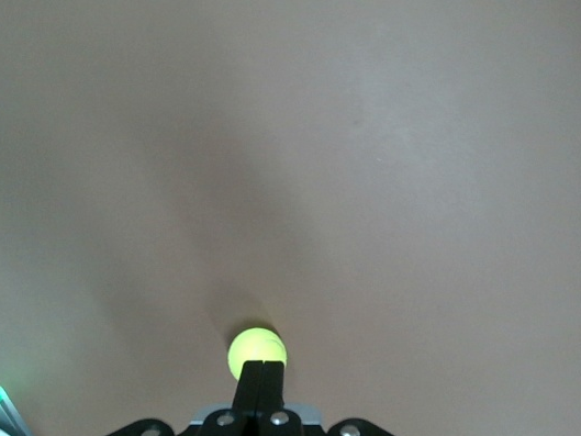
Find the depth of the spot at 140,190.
The camera is 0.471 meters from the spot at 140,190.

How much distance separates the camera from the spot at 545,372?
Roughly 0.496 meters from the viewpoint.

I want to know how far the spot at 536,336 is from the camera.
About 0.486 meters.

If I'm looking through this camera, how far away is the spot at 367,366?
Around 0.505 meters.

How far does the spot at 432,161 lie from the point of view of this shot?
It's about 0.450 meters away.

